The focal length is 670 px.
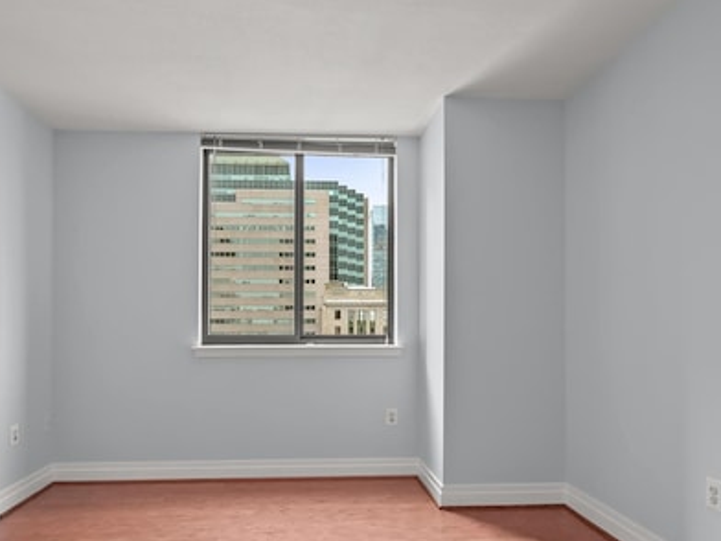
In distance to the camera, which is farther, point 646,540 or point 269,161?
point 269,161

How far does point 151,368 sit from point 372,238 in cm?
185

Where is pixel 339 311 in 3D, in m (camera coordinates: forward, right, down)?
(4.95, -0.16, 0.31)

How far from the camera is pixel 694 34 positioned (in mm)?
2907

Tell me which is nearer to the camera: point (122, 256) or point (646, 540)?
point (646, 540)

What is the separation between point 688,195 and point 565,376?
4.97 ft

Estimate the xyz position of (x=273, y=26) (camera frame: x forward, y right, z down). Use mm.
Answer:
(3136, -402, -1095)

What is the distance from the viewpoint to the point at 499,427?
13.1ft

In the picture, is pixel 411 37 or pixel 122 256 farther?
pixel 122 256

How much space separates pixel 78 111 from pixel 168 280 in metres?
1.22

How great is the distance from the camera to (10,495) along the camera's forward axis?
12.4 feet

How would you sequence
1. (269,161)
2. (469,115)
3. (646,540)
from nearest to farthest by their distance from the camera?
(646,540) < (469,115) < (269,161)

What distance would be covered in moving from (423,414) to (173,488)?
177cm

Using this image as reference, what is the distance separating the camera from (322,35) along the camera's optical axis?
10.6 feet

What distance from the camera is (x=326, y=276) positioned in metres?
4.98

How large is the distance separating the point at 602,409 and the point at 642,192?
1146 millimetres

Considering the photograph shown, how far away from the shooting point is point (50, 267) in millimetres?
4509

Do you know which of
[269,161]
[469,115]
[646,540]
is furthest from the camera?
[269,161]

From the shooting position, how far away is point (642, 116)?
329 cm

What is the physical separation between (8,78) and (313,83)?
5.50ft

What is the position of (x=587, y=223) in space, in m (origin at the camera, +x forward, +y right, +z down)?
(3.84, 1.26, -0.25)

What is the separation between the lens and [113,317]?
15.0ft

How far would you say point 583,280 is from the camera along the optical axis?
3855mm
